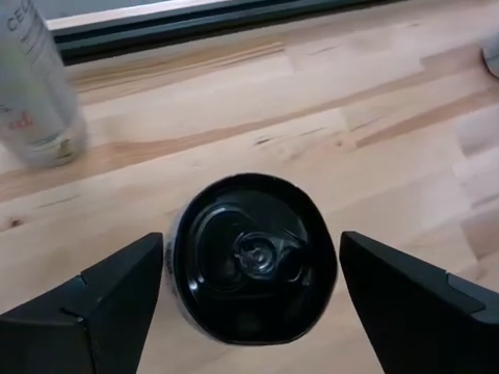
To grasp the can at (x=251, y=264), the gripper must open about 5.3 cm.
